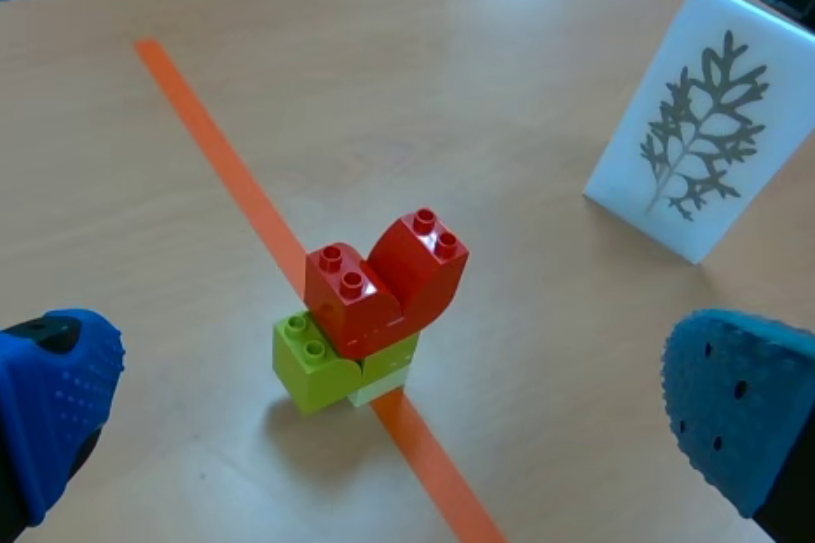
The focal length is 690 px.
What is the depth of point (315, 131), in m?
0.493
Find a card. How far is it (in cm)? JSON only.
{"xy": [739, 84], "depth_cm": 37.5}
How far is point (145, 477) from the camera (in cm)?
32.3
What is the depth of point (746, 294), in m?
0.440
